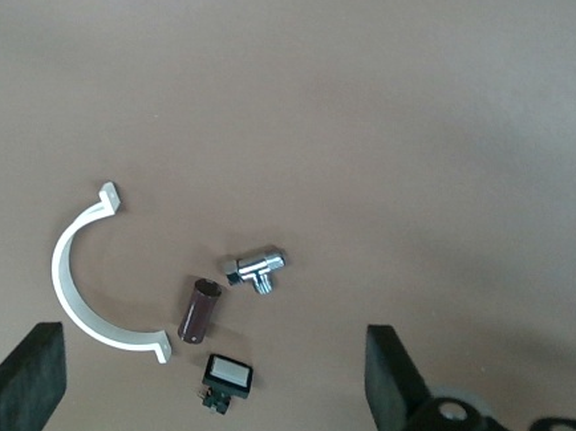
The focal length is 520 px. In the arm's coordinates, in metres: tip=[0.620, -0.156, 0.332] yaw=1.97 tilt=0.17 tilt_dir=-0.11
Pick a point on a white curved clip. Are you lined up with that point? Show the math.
White curved clip: at (97, 326)
Spot straight below the gripper: (264, 142)
Error right in the picture ≈ -0.180 m
Error up in the picture ≈ -0.199 m
Picture right, in the arm's axes = (cos(yaw), sin(yaw)) = (cos(1.97), sin(1.97)) = (-0.389, 0.921)
Picture up, in the arm's axes = (-sin(yaw), cos(yaw)) = (-0.921, -0.389)
Move = error right × picture right + error up × picture up = -0.180 × (-0.389, 0.921) + (-0.199) × (-0.921, -0.389) = (0.253, -0.088) m
New position = tip + move = (0.620, -0.156) + (0.253, -0.088) = (0.873, -0.244) m
Length of the move = √(0.253² + (-0.088)²) = 0.268 m
Lined up (within 0.02 m)? 0.268 ≥ 0.02, so no
